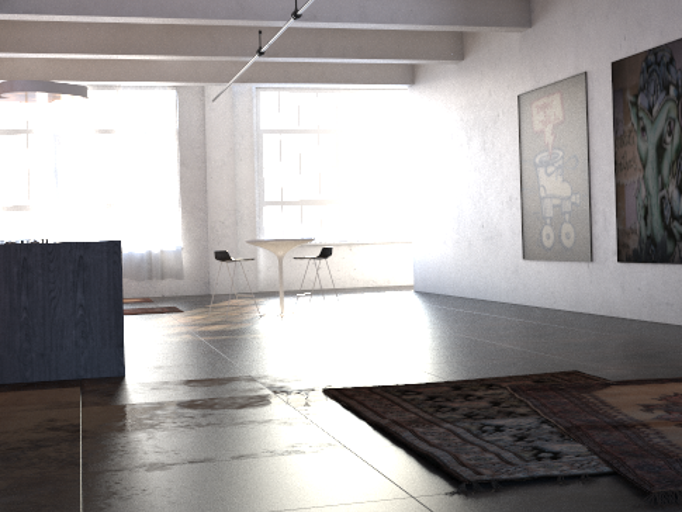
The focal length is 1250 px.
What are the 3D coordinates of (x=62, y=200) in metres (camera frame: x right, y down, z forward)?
(-4.76, -0.97, 22.45)

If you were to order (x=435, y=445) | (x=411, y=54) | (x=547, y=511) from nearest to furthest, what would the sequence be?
(x=547, y=511)
(x=435, y=445)
(x=411, y=54)

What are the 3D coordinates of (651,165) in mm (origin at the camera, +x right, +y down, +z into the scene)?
(3050, -893, 11992)

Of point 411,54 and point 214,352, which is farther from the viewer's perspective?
point 411,54

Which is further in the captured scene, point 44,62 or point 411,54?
point 44,62

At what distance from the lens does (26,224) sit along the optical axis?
73.8 feet

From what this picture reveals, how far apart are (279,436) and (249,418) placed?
0.69 m

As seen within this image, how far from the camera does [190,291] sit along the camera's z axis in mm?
22916

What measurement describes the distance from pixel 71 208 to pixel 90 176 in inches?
25.9

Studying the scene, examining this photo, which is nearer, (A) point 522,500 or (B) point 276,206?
(A) point 522,500

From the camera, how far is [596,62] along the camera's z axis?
13.2m

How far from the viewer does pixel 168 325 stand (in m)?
14.6

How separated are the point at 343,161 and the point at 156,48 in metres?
7.06

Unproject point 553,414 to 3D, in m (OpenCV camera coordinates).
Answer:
(1.04, 0.78, 6.05)

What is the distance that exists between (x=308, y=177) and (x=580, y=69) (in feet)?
34.2

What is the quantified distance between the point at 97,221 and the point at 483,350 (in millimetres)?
14035

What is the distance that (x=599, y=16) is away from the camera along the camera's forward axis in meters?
13.1

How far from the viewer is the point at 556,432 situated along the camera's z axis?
5.58 metres

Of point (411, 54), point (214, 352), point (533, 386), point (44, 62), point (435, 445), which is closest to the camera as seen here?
point (435, 445)

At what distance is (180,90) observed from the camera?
22854 millimetres

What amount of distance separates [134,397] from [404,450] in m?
2.86

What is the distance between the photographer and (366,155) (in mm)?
23809

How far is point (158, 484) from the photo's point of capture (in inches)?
195
